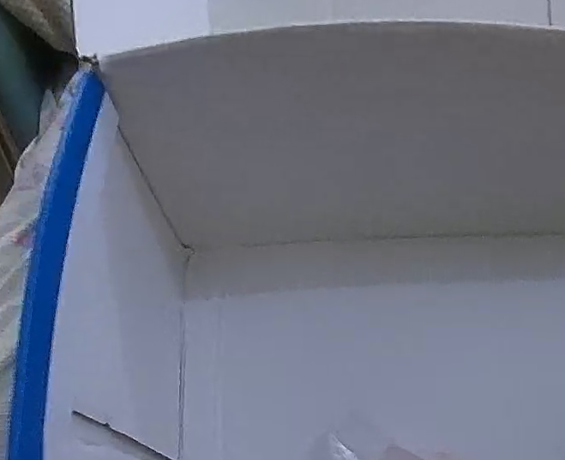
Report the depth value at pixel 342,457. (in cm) 20.1 centimeters
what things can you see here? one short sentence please there's an open white box with a coloured strip along its edge, some clear shiny plastic at the bottom, and patterned fabric at the left.
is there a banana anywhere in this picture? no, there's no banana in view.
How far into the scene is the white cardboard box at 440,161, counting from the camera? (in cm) 20.7 centimeters
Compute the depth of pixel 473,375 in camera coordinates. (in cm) 21.2 centimeters
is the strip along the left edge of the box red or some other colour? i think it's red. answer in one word blue
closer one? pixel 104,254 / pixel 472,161 pixel 104,254
